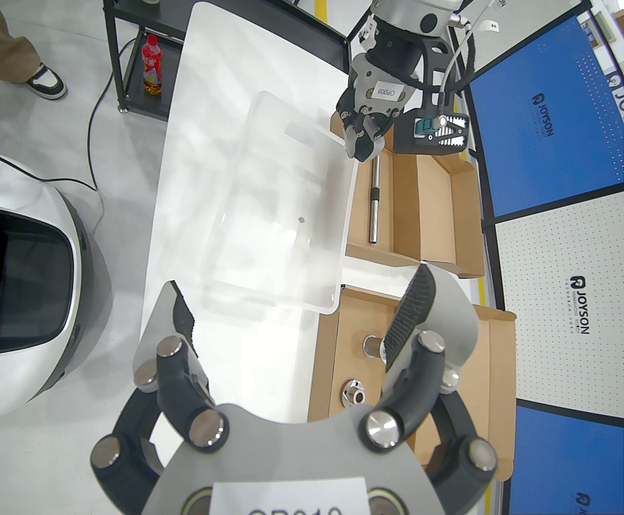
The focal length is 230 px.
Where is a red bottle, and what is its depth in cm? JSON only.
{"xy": [151, 63], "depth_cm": 76.3}
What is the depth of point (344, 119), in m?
0.311
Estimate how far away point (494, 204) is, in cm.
128.0
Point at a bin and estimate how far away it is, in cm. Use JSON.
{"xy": [272, 220], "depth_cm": 41.0}
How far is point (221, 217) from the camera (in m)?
0.361
